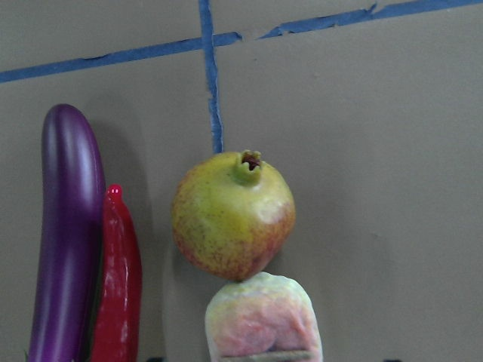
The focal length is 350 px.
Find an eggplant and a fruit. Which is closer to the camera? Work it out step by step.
Eggplant: at (72, 173), depth ≈ 24.8 cm
Fruit: at (234, 207), depth ≈ 19.2 cm
Comparison: 19.2 < 24.8
Closer: fruit
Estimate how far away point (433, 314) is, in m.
0.24
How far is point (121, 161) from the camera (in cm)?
28.3
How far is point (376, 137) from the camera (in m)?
0.26
